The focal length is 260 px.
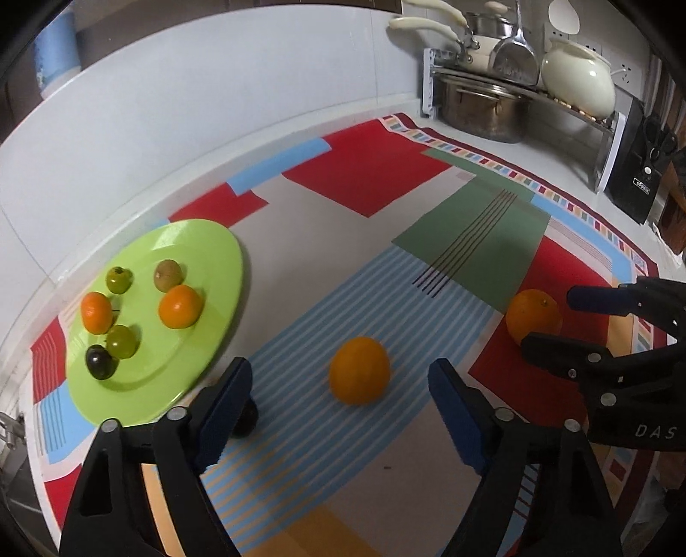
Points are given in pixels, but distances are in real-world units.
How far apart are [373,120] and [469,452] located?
1.530 feet

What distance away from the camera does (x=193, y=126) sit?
0.229 m

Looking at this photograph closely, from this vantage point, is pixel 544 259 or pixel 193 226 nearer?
pixel 544 259

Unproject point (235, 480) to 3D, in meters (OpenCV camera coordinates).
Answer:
(-0.059, 0.107, 0.111)

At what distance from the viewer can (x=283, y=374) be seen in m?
0.152

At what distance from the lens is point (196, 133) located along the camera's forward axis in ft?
0.779

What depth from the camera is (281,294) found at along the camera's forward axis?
19.1cm

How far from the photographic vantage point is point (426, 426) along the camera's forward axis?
12.4 cm

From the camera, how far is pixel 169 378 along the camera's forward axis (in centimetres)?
13.9

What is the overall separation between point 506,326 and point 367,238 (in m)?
0.132

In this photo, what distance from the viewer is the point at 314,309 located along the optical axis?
180 millimetres

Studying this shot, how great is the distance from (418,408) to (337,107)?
41.8 cm

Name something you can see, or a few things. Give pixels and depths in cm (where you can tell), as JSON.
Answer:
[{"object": "black knife block", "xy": [635, 163]}, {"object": "cream jar", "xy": [579, 82]}, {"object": "dark fruit", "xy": [245, 422], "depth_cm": 12.1}, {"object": "orange", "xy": [359, 371], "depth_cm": 12.2}, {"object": "green plate", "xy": [202, 257], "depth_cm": 21.1}, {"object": "steel pot", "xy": [485, 107], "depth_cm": 33.2}]

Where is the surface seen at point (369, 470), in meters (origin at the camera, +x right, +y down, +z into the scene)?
(0.015, 0.093, 0.113)

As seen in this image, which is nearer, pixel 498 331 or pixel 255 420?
pixel 255 420

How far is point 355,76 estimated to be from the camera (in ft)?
1.067

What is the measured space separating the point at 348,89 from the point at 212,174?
258 millimetres

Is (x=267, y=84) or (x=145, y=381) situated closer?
(x=145, y=381)
